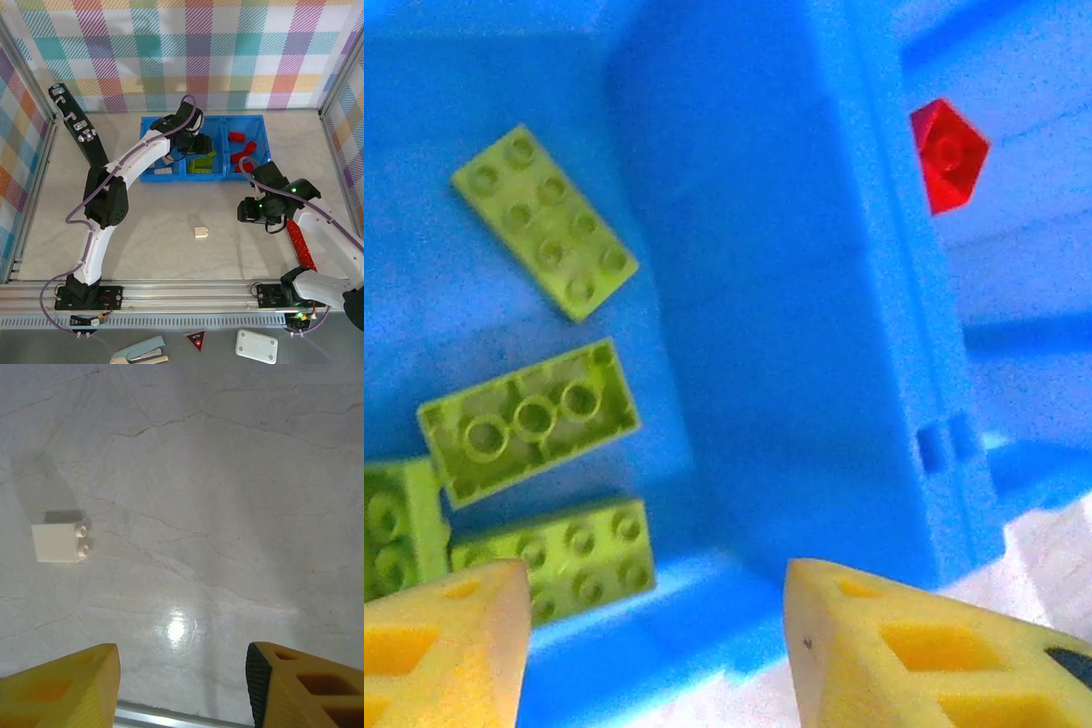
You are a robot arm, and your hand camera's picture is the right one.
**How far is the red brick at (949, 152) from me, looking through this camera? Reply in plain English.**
9.3 inches or so.

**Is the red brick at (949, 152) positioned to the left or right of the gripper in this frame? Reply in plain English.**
Going by the photo, right.

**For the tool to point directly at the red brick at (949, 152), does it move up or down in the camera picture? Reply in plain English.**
Up, in the camera frame.

